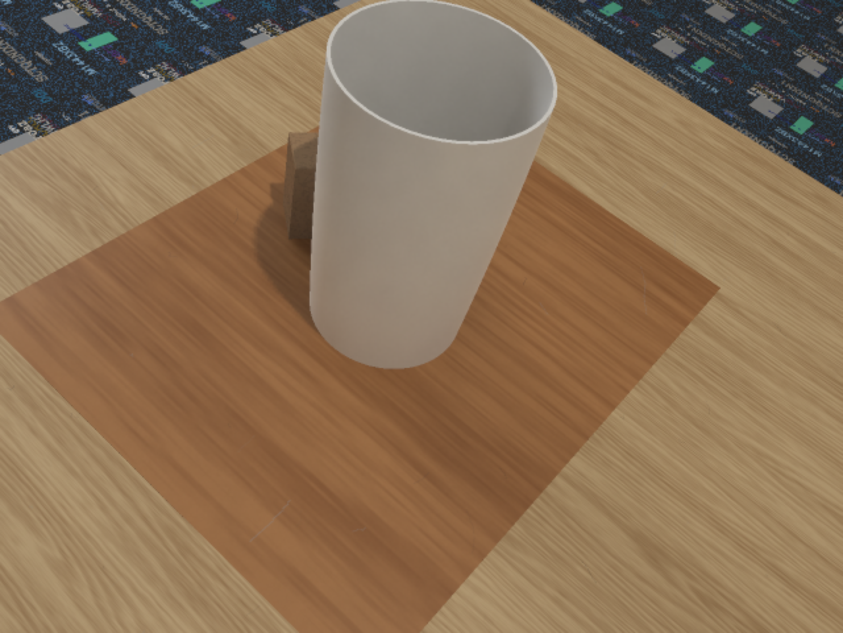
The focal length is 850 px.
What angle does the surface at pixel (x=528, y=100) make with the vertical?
Approx. 1 deg
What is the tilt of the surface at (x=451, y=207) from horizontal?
Approx. 89 deg
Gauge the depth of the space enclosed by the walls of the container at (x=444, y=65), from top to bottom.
Approx. 177 mm
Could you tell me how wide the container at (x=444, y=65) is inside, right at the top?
Approx. 109 mm
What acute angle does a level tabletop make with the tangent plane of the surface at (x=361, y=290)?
Approx. 87 deg
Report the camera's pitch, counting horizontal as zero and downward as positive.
Approx. 50 deg
